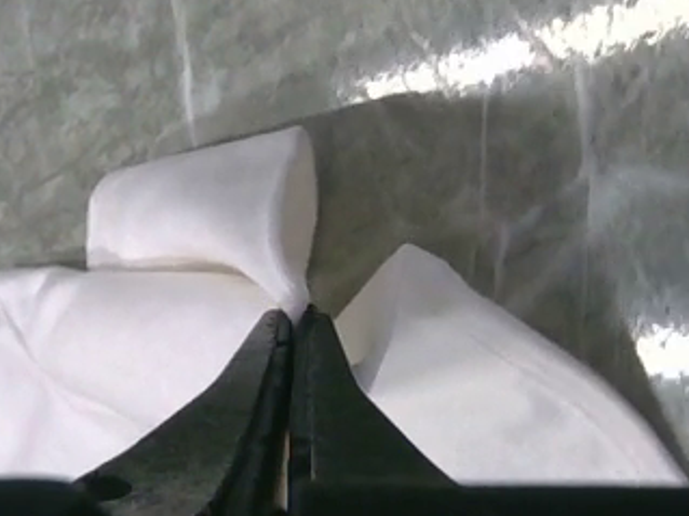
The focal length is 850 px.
What's the distance from my viewpoint to the point at (173, 234), in millimetres?
=> 241 millimeters
In this picture, how far from the camera is the point at (238, 378), in millimetres?
=> 109 millimeters
What's the depth of the point at (575, 160) in this frame, in millimetres?
=> 171 millimeters
Measure the straight-line distance from the point at (119, 469) to the point at (575, 160). [millimetres]
=> 120 millimeters
